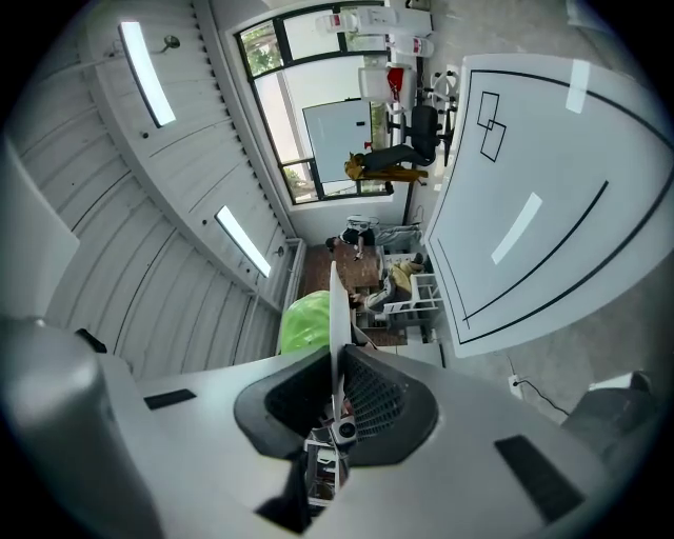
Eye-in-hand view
<question>what depth is the spot at pixel (263,191) at</question>
<answer>2.75 meters</answer>
<question>Between the spot at pixel (410,330) and the spot at pixel (324,213), what's closest to the camera?</question>
<answer>The spot at pixel (410,330)</answer>
<question>Estimate how far from the lens the spot at pixel (254,281) is.</question>
<answer>2.45 meters</answer>
<question>How far does the spot at pixel (382,172) lie from the point of view of this shot?</question>
<answer>1.48 meters</answer>
<question>Tell me the distance between the spot at pixel (382,172) and the spot at pixel (263,191).</question>
<answer>2.34 meters</answer>
<question>Now find how far the spot at pixel (292,282) is from the spot at pixel (273,196).</question>
<answer>1.76 meters</answer>
<question>What's the depth to the spot at pixel (292,282)?</question>
<answer>3.08 meters</answer>
<question>If you measured straight from the spot at pixel (324,213) to the spot at pixel (410,330) with a ruler, what would you get?</question>
<answer>2.88 meters</answer>
